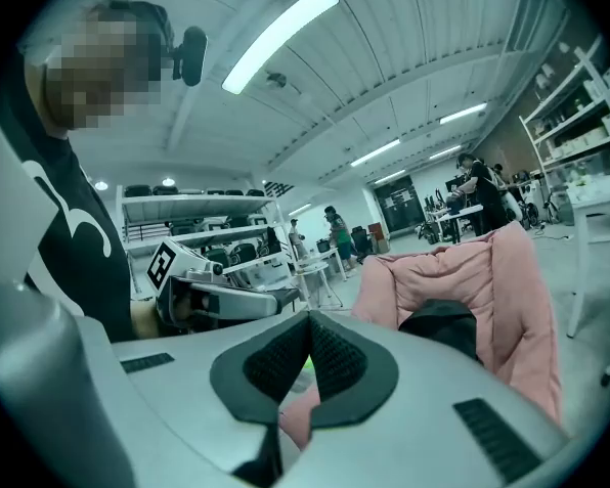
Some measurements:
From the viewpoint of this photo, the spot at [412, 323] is 0.37 m away.
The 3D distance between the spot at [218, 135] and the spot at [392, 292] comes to 2.79 m.
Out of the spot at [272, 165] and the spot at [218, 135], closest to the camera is the spot at [218, 135].
